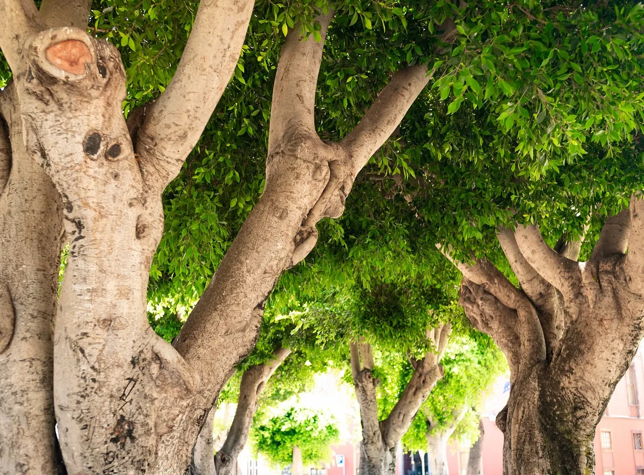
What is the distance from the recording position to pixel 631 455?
33.0m

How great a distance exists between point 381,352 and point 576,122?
13087mm

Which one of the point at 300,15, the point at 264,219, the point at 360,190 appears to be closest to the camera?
the point at 264,219

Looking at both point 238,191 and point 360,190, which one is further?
point 360,190

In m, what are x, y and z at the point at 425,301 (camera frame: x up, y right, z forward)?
(-1.40, 2.25, 12.76)

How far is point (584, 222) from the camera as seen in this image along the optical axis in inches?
310

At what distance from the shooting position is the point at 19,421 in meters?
3.15

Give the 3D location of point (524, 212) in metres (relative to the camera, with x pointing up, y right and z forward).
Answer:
(0.31, 2.59, 7.47)

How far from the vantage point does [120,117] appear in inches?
128

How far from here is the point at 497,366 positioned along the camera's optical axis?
19.6 meters

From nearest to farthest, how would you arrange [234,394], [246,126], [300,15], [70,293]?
[70,293] < [300,15] < [246,126] < [234,394]

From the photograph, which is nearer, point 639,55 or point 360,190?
point 639,55

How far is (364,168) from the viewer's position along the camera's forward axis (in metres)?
7.95

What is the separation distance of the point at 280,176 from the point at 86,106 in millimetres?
1425

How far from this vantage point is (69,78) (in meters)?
2.96

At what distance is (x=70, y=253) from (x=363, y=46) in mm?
3899

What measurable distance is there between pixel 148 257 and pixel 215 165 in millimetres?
3266

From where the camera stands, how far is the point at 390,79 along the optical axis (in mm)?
6711

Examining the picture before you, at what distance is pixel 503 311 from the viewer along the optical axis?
8.83 m

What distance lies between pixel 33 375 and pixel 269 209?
171 centimetres

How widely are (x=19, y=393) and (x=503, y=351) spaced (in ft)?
23.8

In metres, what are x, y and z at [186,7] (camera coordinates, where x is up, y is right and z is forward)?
(2.03, -1.20, 5.16)
